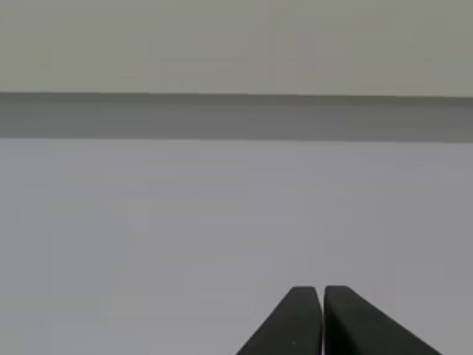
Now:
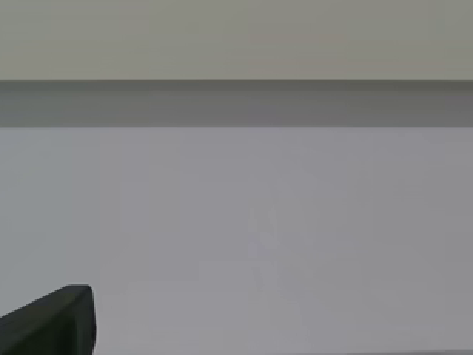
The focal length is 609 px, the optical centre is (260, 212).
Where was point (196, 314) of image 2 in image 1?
[193, 325]
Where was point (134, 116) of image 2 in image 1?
[133, 127]
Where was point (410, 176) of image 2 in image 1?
[408, 189]
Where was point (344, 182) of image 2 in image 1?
[342, 195]
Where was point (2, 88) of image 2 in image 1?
[1, 99]
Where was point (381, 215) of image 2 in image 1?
[378, 228]
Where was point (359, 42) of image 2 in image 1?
[358, 56]
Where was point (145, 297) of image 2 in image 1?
[142, 308]
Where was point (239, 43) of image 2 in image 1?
[238, 56]
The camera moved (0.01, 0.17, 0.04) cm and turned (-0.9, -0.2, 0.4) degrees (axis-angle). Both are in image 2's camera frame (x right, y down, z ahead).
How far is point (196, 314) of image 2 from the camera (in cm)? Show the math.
Match in image 1: (193, 325)
Lens distortion: small
With the camera's turn undone = (193, 325) rotated by (0.9, 0.2, -0.4) degrees = (196, 316)
Parallax in y = 316 − 314 = 2 px, too small to triangulate
Estimated depth ≈ 59.1 cm
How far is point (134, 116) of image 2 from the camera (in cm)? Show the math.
Match in image 1: (133, 127)
Lens distortion: small
With the camera's turn undone = (133, 127) rotated by (0.9, 0.2, -0.4) degrees = (134, 118)
Parallax in y = 118 − 116 = 2 px, too small to triangulate
Estimated depth ≈ 51.0 cm
